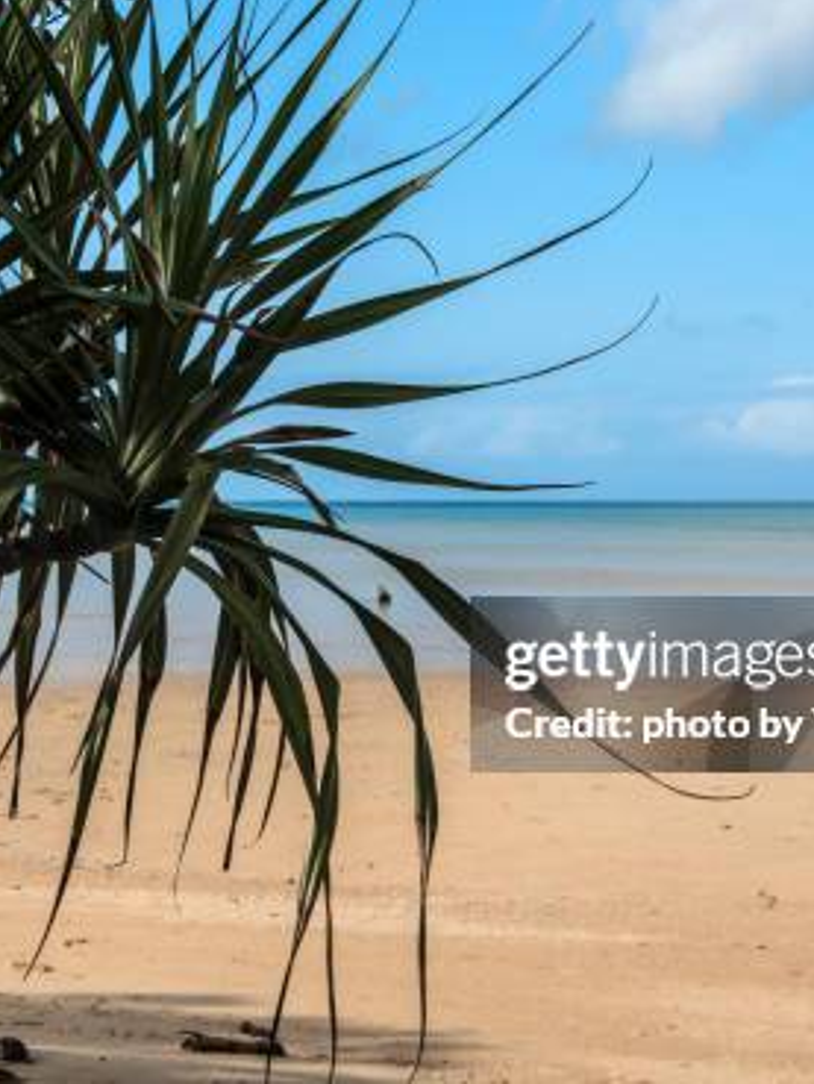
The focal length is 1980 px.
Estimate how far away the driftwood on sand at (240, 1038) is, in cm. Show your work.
Edges: (178, 1040), (284, 1045)
True size ≈ 24.0 cm
Size in pixels = √((284 − 178)² + (1045 − 1040)²) = 106 px
Distance from the camera = focal length × true size ÷ size in pixels = 1980 × 24.0 ÷ 106 = 448.3 cm
